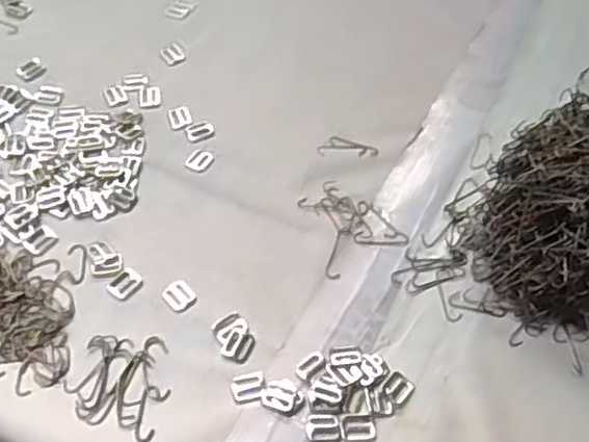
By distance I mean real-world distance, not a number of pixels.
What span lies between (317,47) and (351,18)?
58mm

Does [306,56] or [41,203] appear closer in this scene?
[41,203]

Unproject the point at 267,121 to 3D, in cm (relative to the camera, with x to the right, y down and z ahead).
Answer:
(-2.3, -8.4, 58.6)

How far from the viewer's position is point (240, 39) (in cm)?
64.6

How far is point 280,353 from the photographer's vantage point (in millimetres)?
459

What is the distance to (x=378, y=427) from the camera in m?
0.43

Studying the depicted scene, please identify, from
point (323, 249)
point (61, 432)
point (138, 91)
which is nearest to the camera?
point (61, 432)

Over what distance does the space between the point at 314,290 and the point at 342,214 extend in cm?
7.1

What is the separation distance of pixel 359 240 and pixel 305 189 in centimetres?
6.4

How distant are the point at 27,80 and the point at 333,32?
0.28 metres

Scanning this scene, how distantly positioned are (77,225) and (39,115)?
11.8cm

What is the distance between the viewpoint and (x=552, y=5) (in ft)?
2.29

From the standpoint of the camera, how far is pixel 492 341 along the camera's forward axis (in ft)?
1.55

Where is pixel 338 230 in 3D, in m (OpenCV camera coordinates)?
(0.033, 0.008, 0.516)

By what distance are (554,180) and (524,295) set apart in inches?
3.19

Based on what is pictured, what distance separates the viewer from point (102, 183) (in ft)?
1.75

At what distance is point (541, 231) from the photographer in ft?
1.53

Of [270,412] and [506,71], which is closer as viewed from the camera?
[270,412]

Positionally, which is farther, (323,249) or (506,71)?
(506,71)

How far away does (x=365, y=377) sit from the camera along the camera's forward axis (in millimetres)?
445

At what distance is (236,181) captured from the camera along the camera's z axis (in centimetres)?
54.5

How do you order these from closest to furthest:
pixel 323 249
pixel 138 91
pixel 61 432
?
pixel 61 432 < pixel 323 249 < pixel 138 91

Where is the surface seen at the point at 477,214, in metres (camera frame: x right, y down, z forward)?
(0.142, -0.004, 0.532)
